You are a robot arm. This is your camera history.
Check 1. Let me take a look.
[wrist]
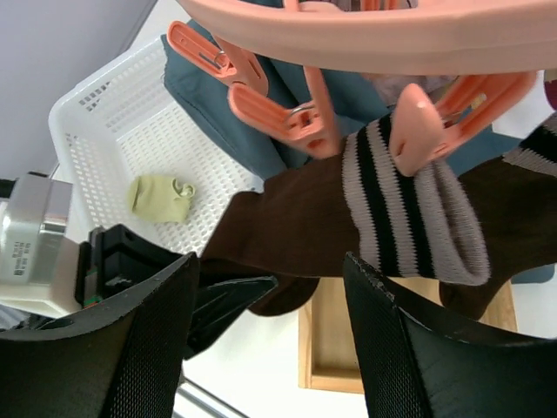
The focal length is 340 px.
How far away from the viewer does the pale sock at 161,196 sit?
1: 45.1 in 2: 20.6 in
2

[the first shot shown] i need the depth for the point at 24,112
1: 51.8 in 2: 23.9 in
2

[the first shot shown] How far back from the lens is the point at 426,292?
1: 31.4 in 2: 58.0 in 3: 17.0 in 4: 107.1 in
3

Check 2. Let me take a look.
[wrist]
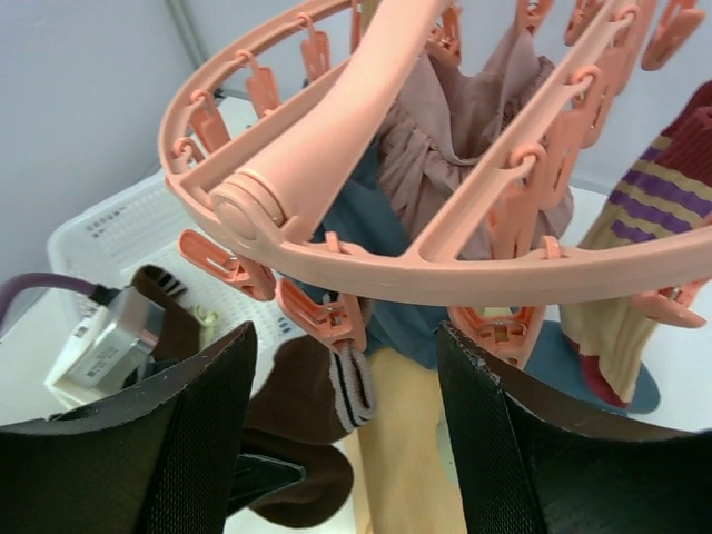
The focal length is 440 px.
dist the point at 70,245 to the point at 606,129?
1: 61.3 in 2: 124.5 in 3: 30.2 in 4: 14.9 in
3

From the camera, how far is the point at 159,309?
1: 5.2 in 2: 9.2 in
2

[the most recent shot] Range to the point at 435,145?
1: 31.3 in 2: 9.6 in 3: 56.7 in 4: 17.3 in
4

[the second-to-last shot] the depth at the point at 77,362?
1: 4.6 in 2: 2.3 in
2

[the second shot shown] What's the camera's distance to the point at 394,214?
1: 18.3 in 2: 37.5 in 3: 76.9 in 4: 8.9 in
1

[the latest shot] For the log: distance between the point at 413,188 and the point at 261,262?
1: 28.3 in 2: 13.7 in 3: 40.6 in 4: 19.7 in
2

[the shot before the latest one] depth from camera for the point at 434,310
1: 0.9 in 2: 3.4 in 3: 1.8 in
2

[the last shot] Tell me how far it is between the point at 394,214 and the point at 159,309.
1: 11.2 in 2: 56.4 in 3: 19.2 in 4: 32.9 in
1

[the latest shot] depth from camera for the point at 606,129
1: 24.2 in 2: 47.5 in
1

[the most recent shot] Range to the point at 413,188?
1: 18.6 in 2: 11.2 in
1

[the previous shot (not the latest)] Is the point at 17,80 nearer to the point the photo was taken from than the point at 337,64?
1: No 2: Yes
1

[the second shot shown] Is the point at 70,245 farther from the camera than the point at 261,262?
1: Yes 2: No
1

